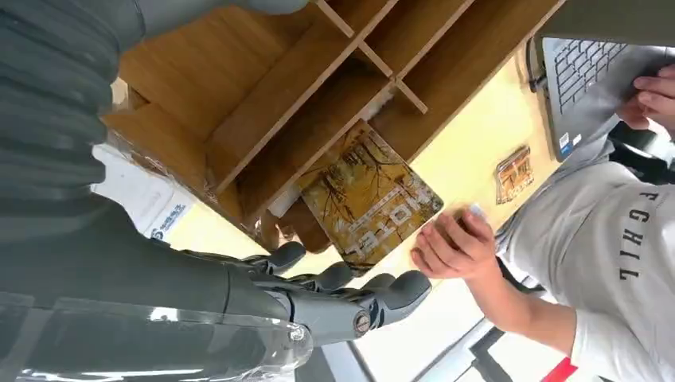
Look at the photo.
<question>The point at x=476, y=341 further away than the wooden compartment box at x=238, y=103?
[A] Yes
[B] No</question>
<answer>[A] Yes</answer>
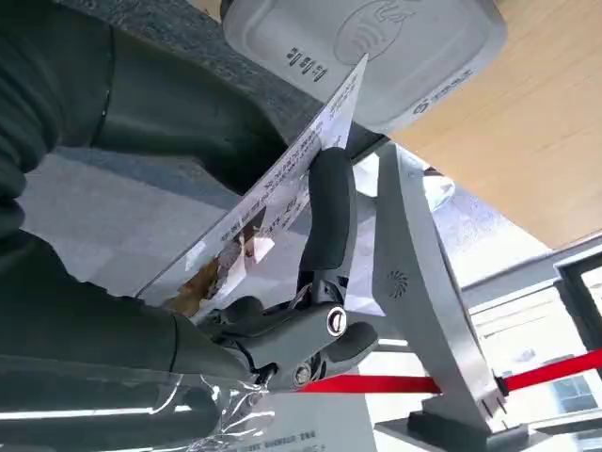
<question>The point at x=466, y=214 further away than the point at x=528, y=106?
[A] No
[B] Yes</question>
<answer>[B] Yes</answer>
